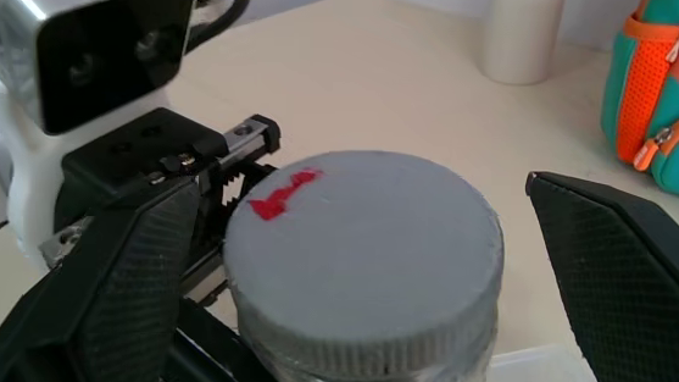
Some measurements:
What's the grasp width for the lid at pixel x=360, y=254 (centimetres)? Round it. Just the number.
4
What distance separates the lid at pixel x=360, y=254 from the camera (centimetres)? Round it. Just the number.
8
